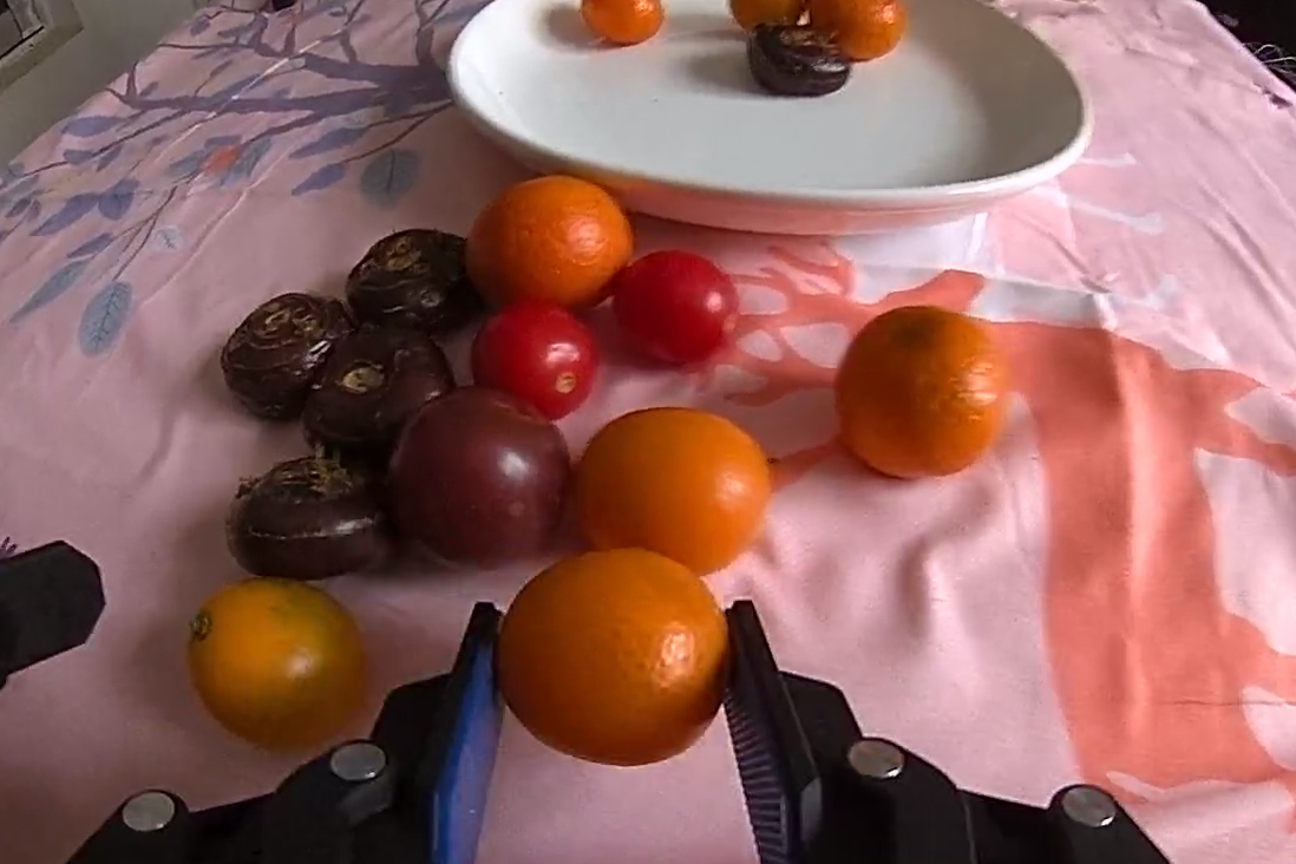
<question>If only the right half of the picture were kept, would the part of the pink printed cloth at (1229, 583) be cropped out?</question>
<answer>No</answer>
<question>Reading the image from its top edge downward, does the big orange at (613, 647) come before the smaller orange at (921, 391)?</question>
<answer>No</answer>
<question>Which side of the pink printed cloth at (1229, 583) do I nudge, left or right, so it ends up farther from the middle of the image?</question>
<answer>Left</answer>
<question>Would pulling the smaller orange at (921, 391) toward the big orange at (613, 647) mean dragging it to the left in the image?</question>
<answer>Yes</answer>
